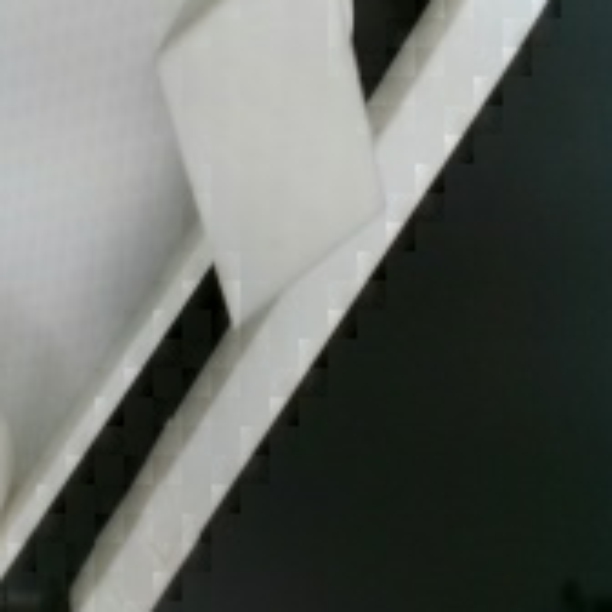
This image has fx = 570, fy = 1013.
Which is nearer to us in this shot, the point at 52,519 or the point at 362,245? Format: JSON
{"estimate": "point at 362,245"}

How far is the point at 544,89 from me, looking through this camera (cm)? Format: JSON
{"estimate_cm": 23.7}

Depth estimate for the point at 129,530, please. Report lengths in cm. Format: JSON
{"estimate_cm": 23.3}

Say the depth of the point at 548,30. Report lengths in cm. Format: JSON
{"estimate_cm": 23.2}

Work out how far the point at 460,173 is from the camera's viewpoint. Report lengths in cm. Format: JSON
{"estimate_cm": 24.1}

How far is the point at 1,216 from where the picture was taken (cm)? Format: JSON
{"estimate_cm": 22.4}

